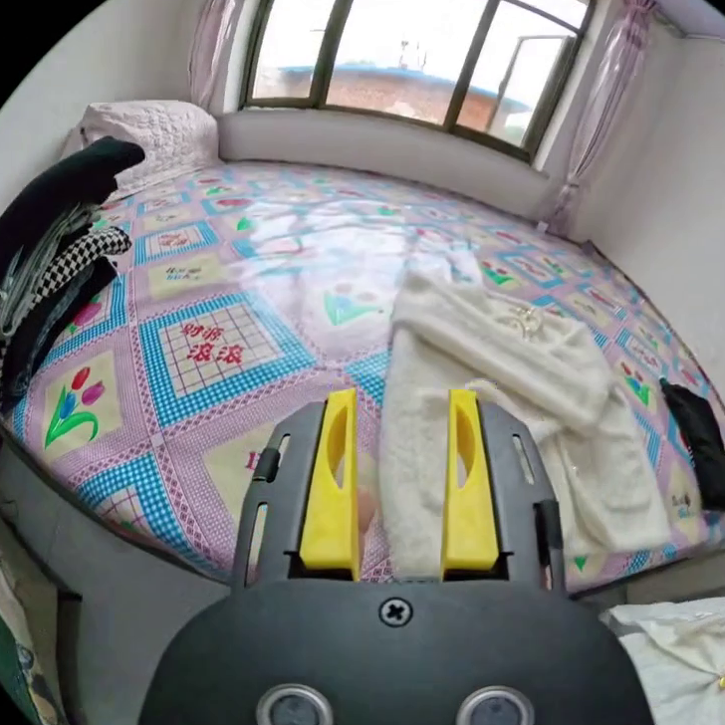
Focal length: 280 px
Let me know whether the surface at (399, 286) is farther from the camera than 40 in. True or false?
false
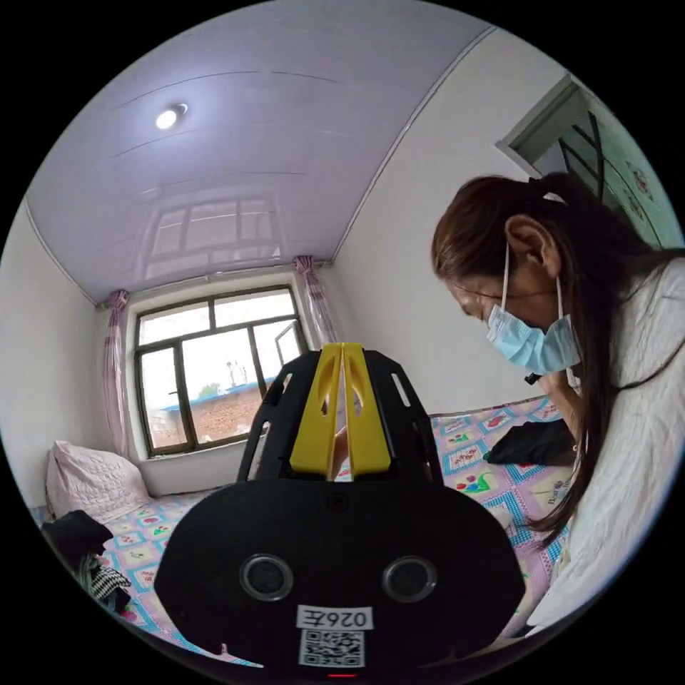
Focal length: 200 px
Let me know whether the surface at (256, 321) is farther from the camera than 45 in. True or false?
true
